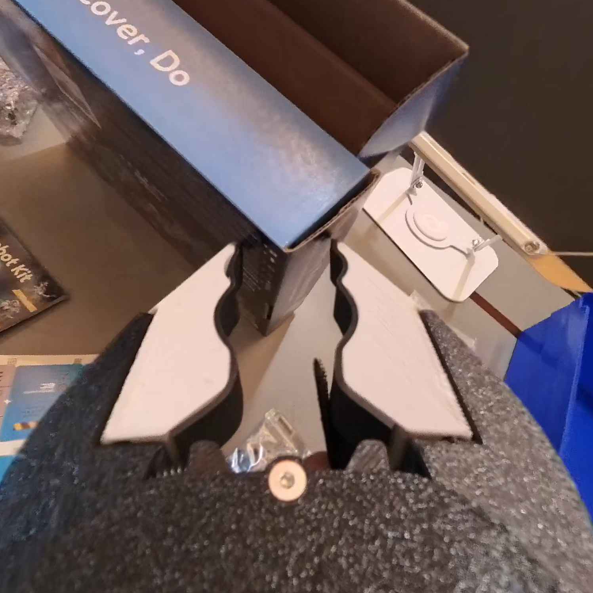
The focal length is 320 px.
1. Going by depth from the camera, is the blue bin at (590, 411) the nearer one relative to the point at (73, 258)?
nope
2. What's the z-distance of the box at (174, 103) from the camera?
12.7 cm
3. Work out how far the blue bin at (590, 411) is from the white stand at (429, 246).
29.1 cm
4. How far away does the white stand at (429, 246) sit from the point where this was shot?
47.6 cm
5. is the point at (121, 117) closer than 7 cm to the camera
nope
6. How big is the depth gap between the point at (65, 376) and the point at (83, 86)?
9.9 cm
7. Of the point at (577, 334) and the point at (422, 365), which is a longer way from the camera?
the point at (577, 334)
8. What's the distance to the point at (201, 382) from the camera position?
7.3 cm
